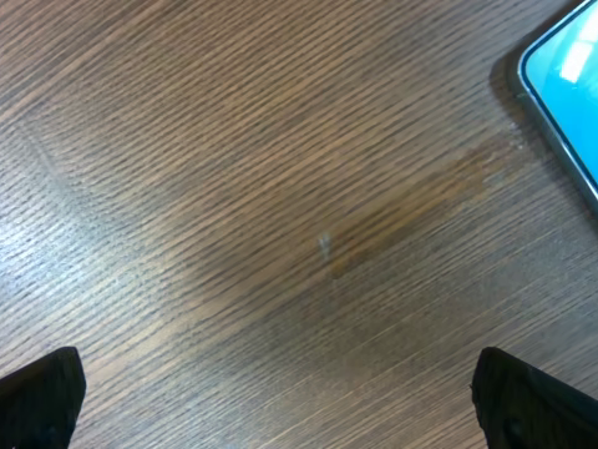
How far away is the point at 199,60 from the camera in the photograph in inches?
5.32

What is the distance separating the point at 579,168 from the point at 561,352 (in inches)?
2.87

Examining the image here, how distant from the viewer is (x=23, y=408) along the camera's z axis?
0.233 ft

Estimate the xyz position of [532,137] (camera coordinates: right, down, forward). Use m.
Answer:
(0.086, -0.032, 0.151)

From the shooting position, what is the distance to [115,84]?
0.437 feet

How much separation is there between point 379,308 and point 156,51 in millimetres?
121

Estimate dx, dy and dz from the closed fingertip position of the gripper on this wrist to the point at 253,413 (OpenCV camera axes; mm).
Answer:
(-13, 39, 59)

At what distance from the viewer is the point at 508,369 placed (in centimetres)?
8.4

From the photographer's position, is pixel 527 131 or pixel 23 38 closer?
pixel 23 38

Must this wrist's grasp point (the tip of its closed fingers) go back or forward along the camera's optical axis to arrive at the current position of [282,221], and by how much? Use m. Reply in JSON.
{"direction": "forward", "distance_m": 0.050}

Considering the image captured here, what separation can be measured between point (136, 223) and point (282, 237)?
0.052 m

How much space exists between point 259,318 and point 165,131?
0.075 metres

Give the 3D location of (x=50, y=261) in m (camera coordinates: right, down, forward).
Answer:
(-0.088, 0.013, 0.139)

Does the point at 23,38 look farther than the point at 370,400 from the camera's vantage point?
No

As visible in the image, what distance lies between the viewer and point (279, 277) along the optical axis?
0.485ft

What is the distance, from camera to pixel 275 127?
0.141 m

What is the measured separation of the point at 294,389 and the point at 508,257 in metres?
0.096

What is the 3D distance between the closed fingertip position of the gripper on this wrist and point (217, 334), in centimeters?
6.0

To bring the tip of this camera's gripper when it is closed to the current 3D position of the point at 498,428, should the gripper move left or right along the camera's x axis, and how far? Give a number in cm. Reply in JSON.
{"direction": "right", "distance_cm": 4.7}

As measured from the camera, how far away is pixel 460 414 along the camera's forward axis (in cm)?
16.3

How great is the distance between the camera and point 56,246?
0.138m

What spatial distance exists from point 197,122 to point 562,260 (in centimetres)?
14.7

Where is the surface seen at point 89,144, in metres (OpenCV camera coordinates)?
(-0.072, -0.027, 0.135)

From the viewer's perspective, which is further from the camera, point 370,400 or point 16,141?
point 370,400

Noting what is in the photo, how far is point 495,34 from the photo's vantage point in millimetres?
144
